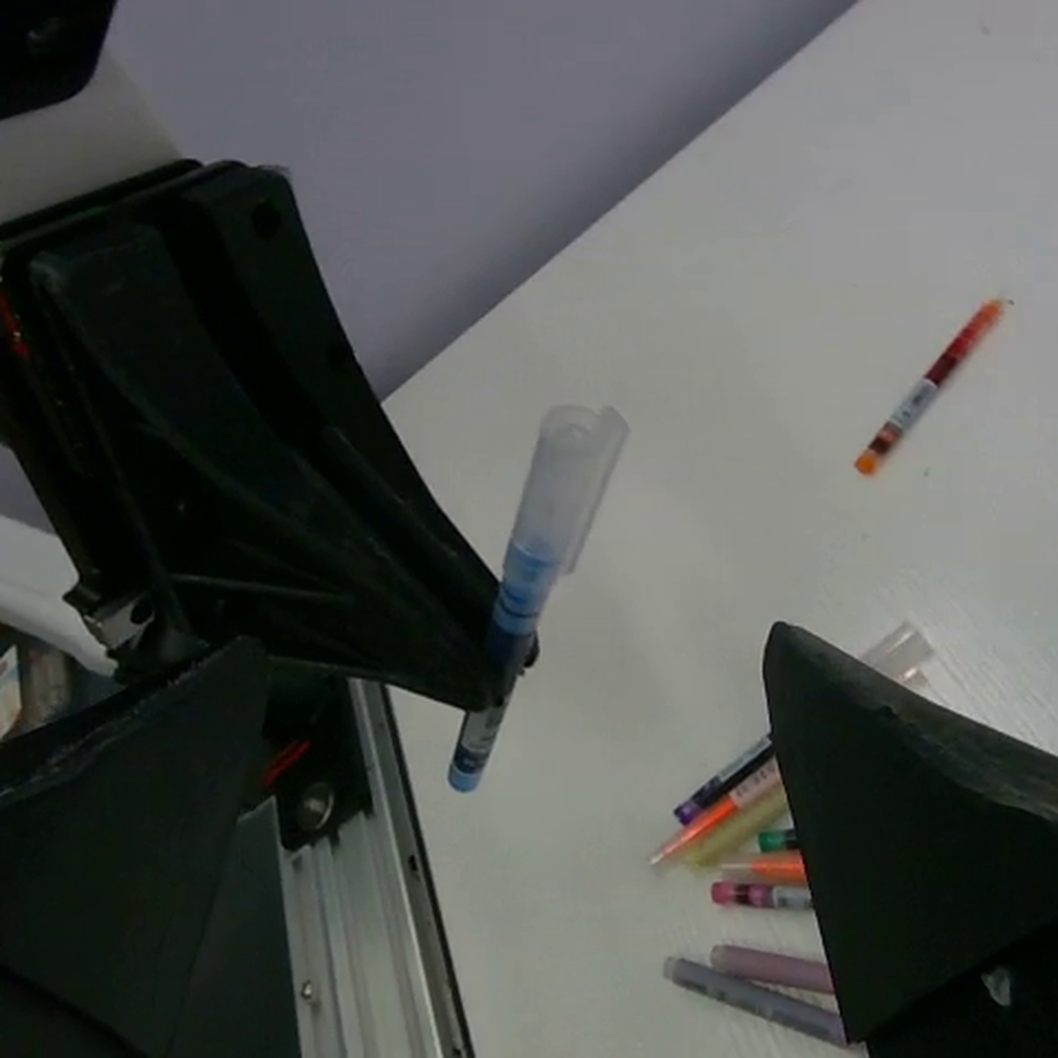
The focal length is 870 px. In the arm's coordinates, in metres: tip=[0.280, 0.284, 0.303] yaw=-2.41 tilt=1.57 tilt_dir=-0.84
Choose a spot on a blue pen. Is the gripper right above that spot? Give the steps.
Blue pen: pixel (580, 441)
Spot straight below the gripper: (909, 973)
Gap right in the picture ≈ 0.025 m (measured parallel to the ground, though from here the point appears left of the landing spot)
Gap up in the picture ≈ 0.019 m
Picture right, in the arm's axes = (cos(yaw), sin(yaw)) = (cos(-2.41), sin(-2.41)) = (-0.744, -0.668)
Picture up, in the arm's axes = (-sin(yaw), cos(yaw)) = (0.668, -0.744)
Move = gap right × picture right + gap up × picture up = 0.025 × (-0.744, -0.668) + 0.019 × (0.668, -0.744) = (-0.006, -0.031) m
Goal = tip + move = (0.280, 0.284) + (-0.006, -0.031) = (0.274, 0.253) m
Distance to move = √((-0.006)² + (-0.031)²) = 0.032 m
Lined up (within 0.02 m)? 0.032 ≥ 0.02, so no
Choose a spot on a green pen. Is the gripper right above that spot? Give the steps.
Green pen: pixel (772, 838)
Spot straight below the gripper: (909, 973)
Gap right in the picture ≈ -0.043 m
Gap up in the picture ≈ 0.060 m
Picture right, in the arm's axes = (cos(yaw), sin(yaw)) = (cos(-2.41), sin(-2.41)) = (-0.744, -0.668)
Picture up, in the arm's axes = (-sin(yaw), cos(yaw)) = (0.668, -0.744)
Move = gap right × picture right + gap up × picture up = -0.043 × (-0.744, -0.668) + 0.060 × (0.668, -0.744) = (0.072, -0.016) m
Goal = tip + move = (0.280, 0.284) + (0.072, -0.016) = (0.352, 0.268) m
Distance to move = √(0.072² + (-0.016)²) = 0.074 m
Lined up (within 0.02 m)? 0.074 ≥ 0.02, so no
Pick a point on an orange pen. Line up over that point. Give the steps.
Orange pen: pixel (763, 781)
Spot straight below the gripper: (909, 973)
Gap right in the picture ≈ -0.041 m
Gap up in the picture ≈ 0.086 m
Picture right, in the arm's axes = (cos(yaw), sin(yaw)) = (cos(-2.41), sin(-2.41)) = (-0.744, -0.668)
Picture up, in the arm's axes = (-sin(yaw), cos(yaw)) = (0.668, -0.744)
Move = gap right × picture right + gap up × picture up = -0.041 × (-0.744, -0.668) + 0.086 × (0.668, -0.744) = (0.088, -0.037) m
Goal = tip + move = (0.280, 0.284) + (0.088, -0.037) = (0.368, 0.247) m
Distance to move = √(0.088² + (-0.037)²) = 0.095 m
Already lined up (within 0.02 m)? 0.095 ≥ 0.02, so no
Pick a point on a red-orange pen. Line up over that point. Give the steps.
Red-orange pen: pixel (992, 309)
Spot straight below the gripper: (909, 973)
Gap right in the picture ≈ 0.130 m
Gap up in the picture ≈ 0.301 m
Picture right, in the arm's axes = (cos(yaw), sin(yaw)) = (cos(-2.41), sin(-2.41)) = (-0.744, -0.668)
Picture up, in the arm's axes = (-sin(yaw), cos(yaw)) = (0.668, -0.744)
Move = gap right × picture right + gap up × picture up = 0.130 × (-0.744, -0.668) + 0.301 × (0.668, -0.744) = (0.104, -0.311) m
Goal = tip + move = (0.280, 0.284) + (0.104, -0.311) = (0.384, -0.027) m
Distance to move = √(0.104² + (-0.311)²) = 0.328 m
Already lined up (within 0.02 m)? 0.328 ≥ 0.02, so no
